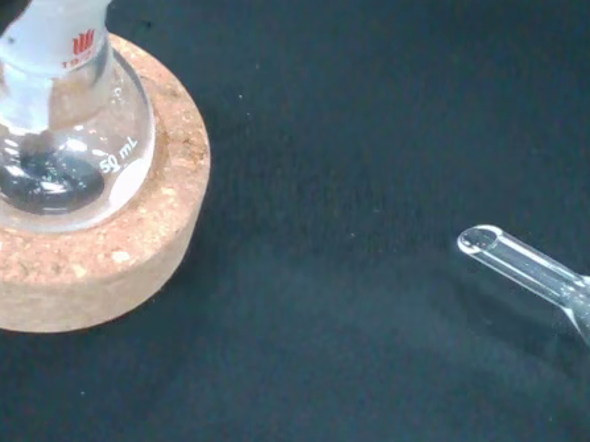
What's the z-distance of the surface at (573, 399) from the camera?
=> 23.4 cm
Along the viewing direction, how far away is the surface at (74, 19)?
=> 15.2 cm
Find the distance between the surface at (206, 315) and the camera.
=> 21.7 cm
